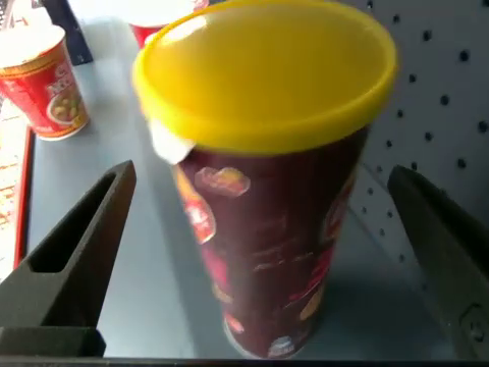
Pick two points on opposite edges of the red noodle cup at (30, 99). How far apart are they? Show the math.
Actual span ~ 12.2 cm
Opposite edges: (11, 29), (41, 137)
Span in pixels = sqrt((41 - 11)**2 + (137 - 29)**2) = 112 px
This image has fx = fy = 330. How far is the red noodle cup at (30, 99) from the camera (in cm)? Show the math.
Depth = focal length * actual span / span in pixels = 330 * 12.2 / 112 = 35.9 cm
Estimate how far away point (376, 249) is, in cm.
27.3
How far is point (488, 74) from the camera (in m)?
0.148
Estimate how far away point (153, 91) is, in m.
0.088
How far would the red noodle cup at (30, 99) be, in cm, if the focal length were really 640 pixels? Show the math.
Depth = focal length * actual span / span in pixels = 640 * 12.2 / 112 = 69.7 cm
